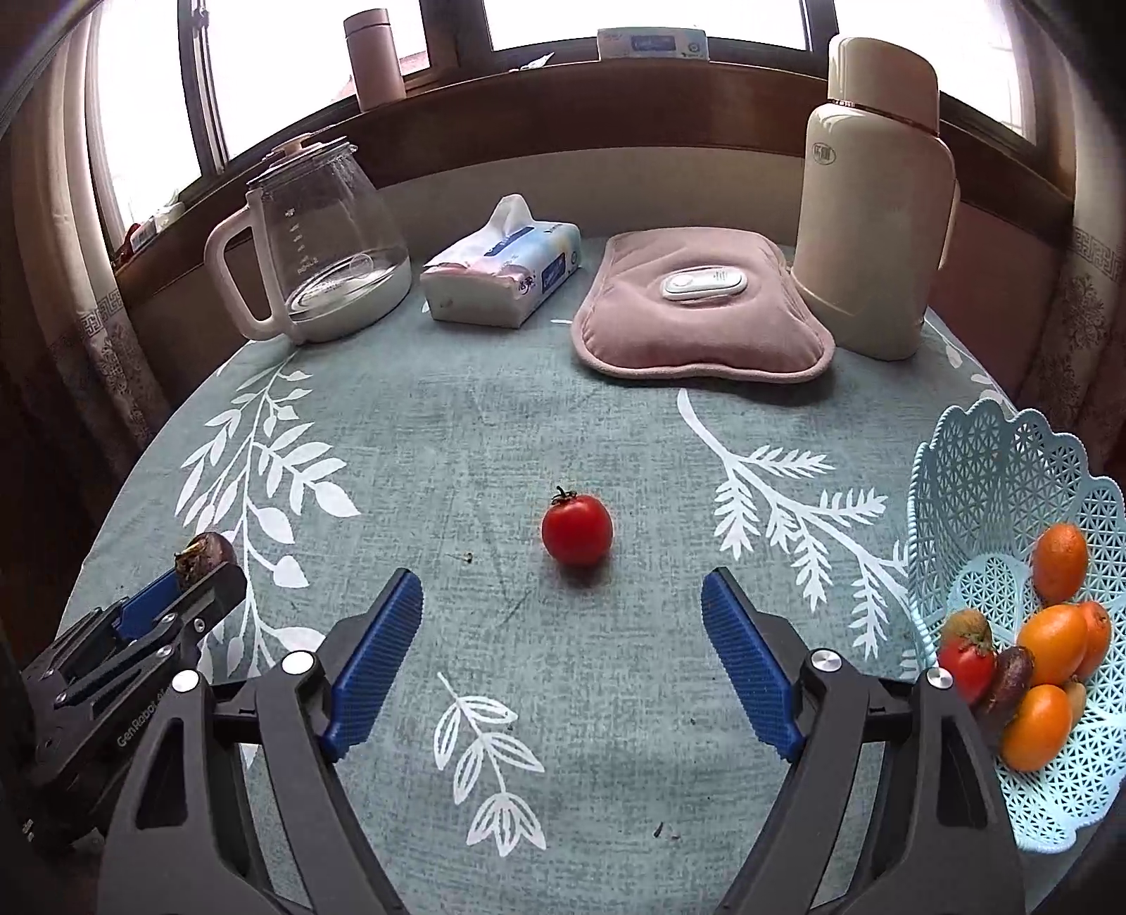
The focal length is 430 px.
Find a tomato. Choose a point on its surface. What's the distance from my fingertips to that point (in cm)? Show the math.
Where the fingertips would meet: pixel (561, 581), depth ≈ 12.9 cm
Tomato: pixel (578, 530), depth ≈ 16.7 cm
Ahead = object depth − fingertip depth = 16.7 − 12.9 = 3.8 cm
Right of the fingertips ≈ 0.7 cm
Down from the fingertips ≈ -1.0 cm
Distance = √(ahead² + right² + down²) = √(3.8² + 0.7² + (-1.0)²) = 4.0 cm
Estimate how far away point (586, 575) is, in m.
0.17
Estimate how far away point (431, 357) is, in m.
0.30
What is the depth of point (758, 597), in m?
0.15
